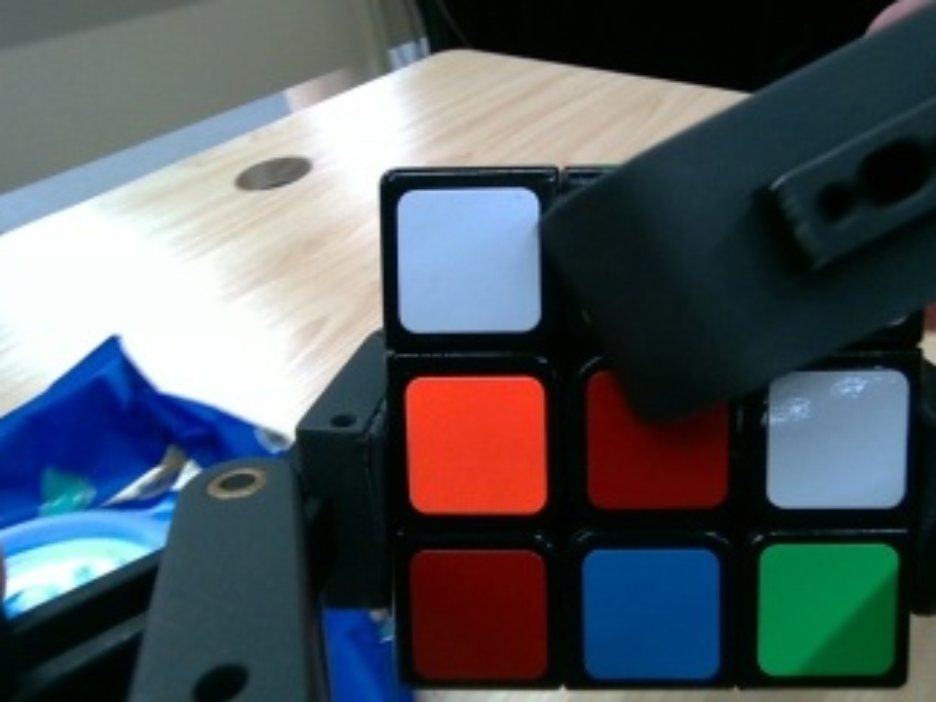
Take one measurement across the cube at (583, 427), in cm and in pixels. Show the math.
True size ~ 5.9 cm
Edge pixels: (386, 430), (916, 424)
Size in the image = sqrt((916 - 386)**2 + (430 - 424)**2) = 530 px
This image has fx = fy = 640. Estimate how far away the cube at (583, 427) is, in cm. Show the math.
Distance = focal length * true size / size in the image = 640 * 5.9 / 530 = 7.1 cm
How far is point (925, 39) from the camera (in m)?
0.063
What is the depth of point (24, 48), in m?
1.182
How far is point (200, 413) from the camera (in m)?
0.198
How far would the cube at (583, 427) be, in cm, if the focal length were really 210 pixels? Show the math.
Distance = focal length * true size / size in the image = 210 * 5.9 / 530 = 2.3 cm
